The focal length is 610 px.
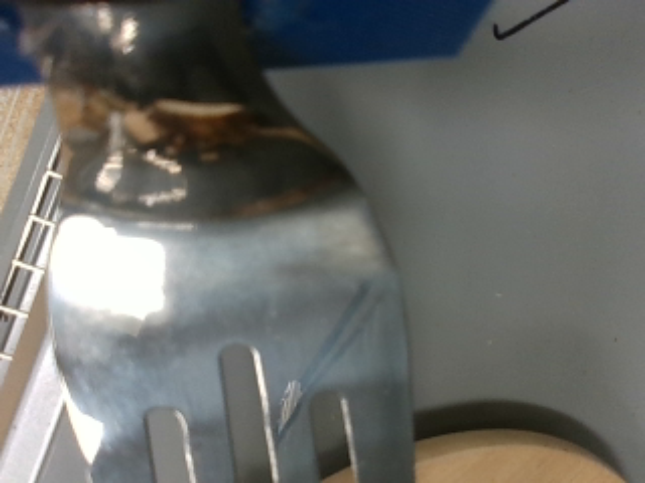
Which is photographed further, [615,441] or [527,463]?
[615,441]

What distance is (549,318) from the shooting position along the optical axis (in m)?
0.16

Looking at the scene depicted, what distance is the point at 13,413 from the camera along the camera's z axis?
135mm

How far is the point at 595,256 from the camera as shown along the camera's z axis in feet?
0.52

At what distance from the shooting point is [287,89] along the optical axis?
0.13m

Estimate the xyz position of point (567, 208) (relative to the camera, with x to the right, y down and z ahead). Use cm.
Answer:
(5.8, -0.8, 15.3)

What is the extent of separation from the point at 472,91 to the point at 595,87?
3.2 centimetres

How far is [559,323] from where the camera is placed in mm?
158

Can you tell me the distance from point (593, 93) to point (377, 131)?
0.180 ft

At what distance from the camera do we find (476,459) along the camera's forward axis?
0.14m

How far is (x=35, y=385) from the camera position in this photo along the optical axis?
133mm

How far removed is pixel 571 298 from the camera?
6.20 inches

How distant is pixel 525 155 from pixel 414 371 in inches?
2.30

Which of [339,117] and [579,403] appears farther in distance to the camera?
[579,403]

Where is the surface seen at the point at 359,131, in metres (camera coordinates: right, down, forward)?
(0.006, -0.024, 0.139)

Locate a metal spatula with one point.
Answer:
(222,302)
